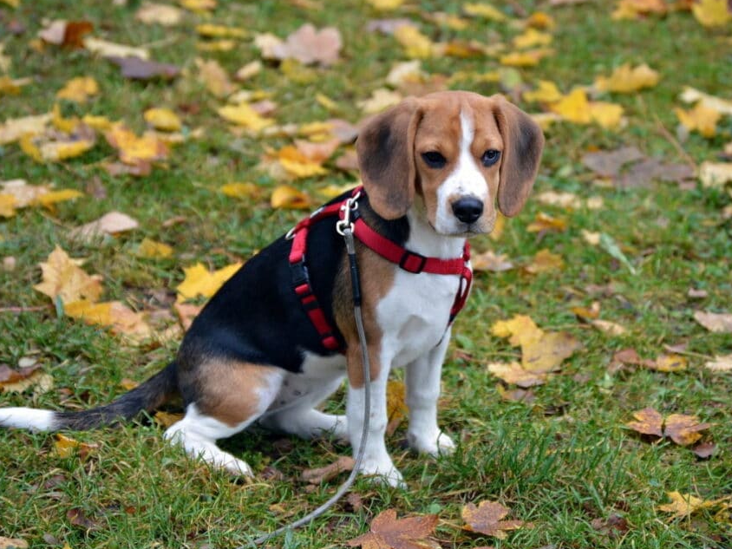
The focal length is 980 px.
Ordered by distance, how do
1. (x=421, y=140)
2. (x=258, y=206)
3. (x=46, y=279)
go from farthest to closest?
(x=258, y=206), (x=46, y=279), (x=421, y=140)

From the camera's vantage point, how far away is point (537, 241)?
5.48 m

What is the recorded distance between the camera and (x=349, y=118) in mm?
6526

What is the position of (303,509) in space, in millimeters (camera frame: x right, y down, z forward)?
(-232, 879, 3676)

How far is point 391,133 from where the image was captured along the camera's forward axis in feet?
11.4

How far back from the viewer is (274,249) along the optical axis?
3.96 m

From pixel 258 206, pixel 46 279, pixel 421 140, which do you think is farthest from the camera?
pixel 258 206

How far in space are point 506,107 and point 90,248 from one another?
2574 millimetres

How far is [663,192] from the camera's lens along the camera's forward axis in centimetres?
591

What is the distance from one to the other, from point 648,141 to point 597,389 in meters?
2.58

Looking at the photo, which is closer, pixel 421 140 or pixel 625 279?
pixel 421 140

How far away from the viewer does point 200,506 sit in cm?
359

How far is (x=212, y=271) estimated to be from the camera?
16.9 ft

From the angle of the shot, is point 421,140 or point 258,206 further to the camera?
point 258,206

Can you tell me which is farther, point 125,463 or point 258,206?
point 258,206

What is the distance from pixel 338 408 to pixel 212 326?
2.72 ft

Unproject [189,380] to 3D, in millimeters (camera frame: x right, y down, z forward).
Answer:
(-706, 423, 3922)

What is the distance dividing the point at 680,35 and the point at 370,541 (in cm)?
582

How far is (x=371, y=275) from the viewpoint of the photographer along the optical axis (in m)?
3.59

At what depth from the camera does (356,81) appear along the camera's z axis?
7.00 metres

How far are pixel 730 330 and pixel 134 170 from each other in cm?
338

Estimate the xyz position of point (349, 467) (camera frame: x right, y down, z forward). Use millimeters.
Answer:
(-67, 761, 3881)

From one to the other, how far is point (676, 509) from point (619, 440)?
50cm
